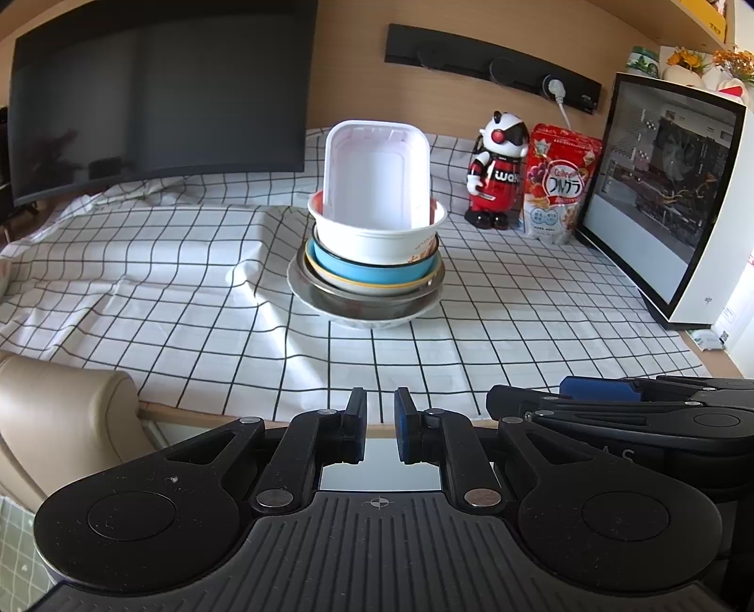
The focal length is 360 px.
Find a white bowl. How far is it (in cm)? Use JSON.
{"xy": [375, 247], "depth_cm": 33.8}
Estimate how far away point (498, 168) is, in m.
0.612
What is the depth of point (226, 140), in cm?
52.3
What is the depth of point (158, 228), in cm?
46.5
